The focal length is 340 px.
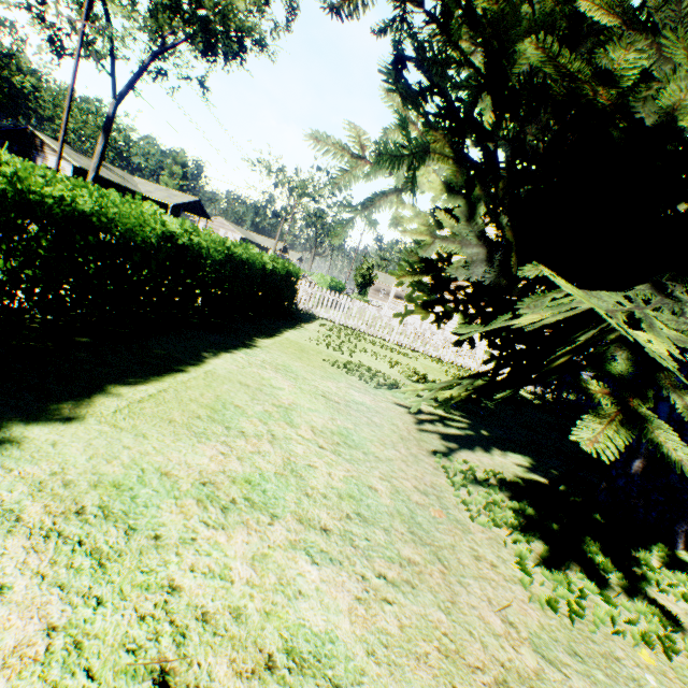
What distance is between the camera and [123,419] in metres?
2.98

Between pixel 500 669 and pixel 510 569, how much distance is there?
3.24 feet

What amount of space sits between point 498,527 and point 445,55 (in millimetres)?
4075

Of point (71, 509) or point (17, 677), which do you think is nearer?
point (17, 677)

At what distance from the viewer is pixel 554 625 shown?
2348 mm

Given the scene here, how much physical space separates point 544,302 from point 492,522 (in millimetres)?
2242

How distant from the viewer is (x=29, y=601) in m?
1.48

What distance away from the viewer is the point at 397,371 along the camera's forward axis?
927 cm

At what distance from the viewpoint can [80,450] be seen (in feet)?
8.02

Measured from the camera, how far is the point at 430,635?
1957 mm

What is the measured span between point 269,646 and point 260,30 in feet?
112

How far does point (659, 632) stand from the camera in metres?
2.63

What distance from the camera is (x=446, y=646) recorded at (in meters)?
1.93

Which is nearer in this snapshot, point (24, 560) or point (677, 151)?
point (24, 560)

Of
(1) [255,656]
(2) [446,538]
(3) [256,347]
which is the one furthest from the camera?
(3) [256,347]

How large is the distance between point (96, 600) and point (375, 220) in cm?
461

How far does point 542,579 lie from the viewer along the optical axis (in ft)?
8.86

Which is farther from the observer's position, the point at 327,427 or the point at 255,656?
the point at 327,427

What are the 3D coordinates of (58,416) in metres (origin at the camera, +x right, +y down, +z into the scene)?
(-2.27, 0.58, 2.73)

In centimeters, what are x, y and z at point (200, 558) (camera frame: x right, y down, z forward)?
(-81, 121, 195)

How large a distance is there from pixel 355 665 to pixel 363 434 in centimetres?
277

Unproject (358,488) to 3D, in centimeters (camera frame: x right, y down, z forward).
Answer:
(13, 133, 317)

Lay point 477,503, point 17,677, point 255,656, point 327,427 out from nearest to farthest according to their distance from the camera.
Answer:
1. point 17,677
2. point 255,656
3. point 477,503
4. point 327,427
